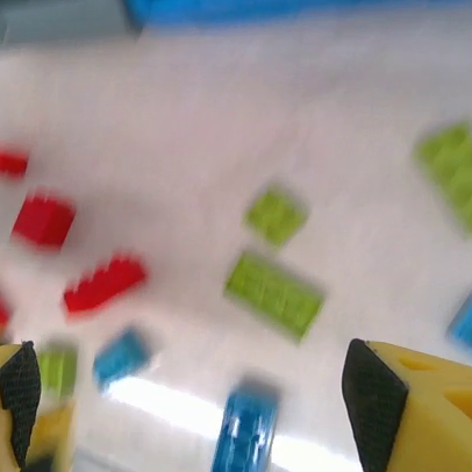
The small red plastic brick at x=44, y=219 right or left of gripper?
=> left
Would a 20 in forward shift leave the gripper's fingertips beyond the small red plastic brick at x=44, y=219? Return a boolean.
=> true
